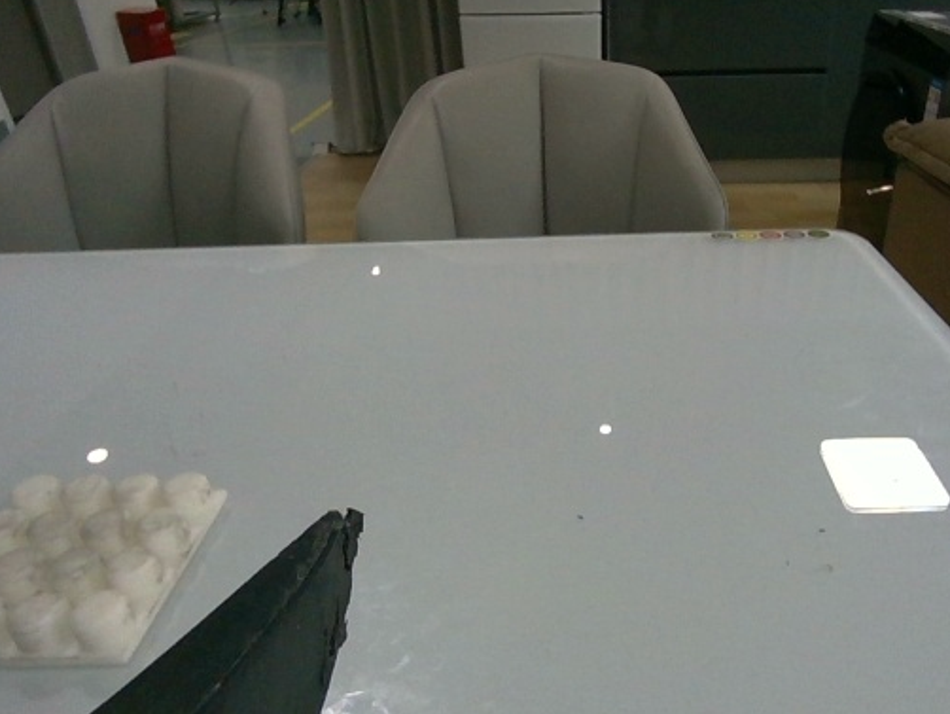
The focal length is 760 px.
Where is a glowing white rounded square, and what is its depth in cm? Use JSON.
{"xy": [879, 472], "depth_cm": 52.1}
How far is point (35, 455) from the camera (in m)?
0.55
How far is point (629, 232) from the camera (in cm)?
100.1
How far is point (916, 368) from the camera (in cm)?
64.2
